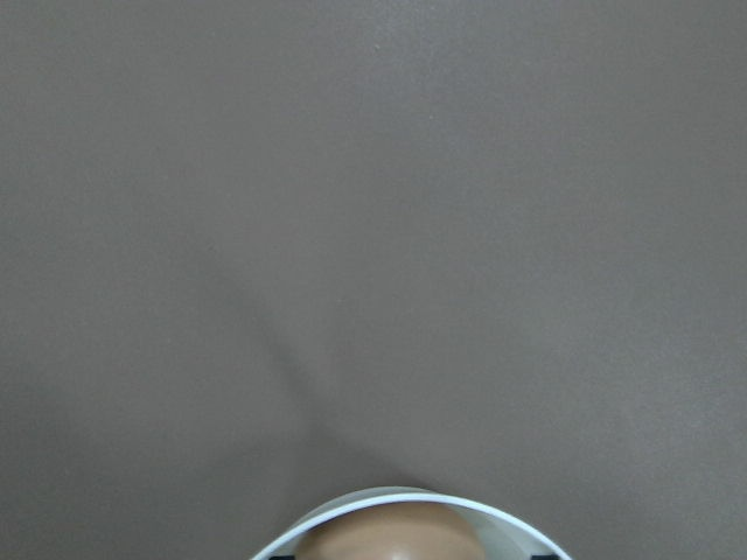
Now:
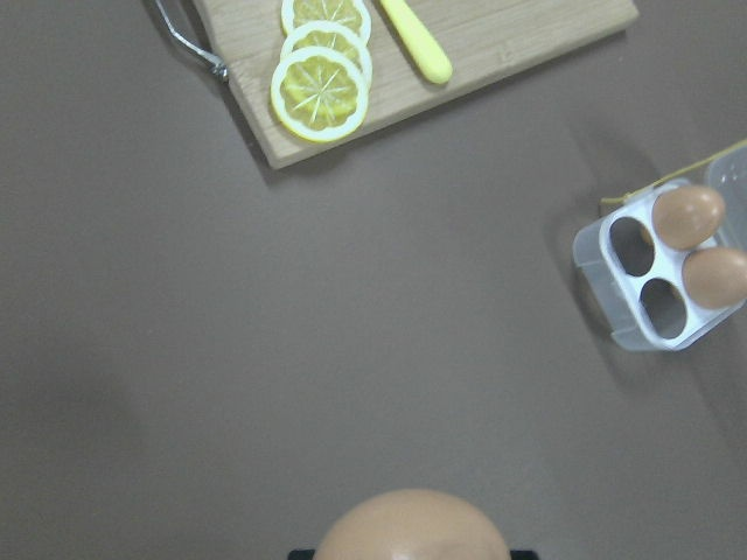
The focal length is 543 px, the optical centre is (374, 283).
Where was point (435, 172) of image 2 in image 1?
out of view
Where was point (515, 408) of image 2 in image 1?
out of view
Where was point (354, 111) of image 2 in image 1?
out of view
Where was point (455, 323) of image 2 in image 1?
out of view
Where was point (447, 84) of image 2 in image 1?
out of view
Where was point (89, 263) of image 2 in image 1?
out of view
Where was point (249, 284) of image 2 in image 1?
out of view
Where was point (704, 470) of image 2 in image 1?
out of view
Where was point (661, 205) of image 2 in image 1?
out of view
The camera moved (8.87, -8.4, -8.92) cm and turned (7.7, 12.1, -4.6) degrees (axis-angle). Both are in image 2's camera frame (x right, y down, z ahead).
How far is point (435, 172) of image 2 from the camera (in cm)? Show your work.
Match in image 1: out of view, so can't triangulate
Depth ≈ 36.7 cm
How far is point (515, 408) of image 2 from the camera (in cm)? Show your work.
Match in image 1: out of view, so can't triangulate
Depth ≈ 35.3 cm
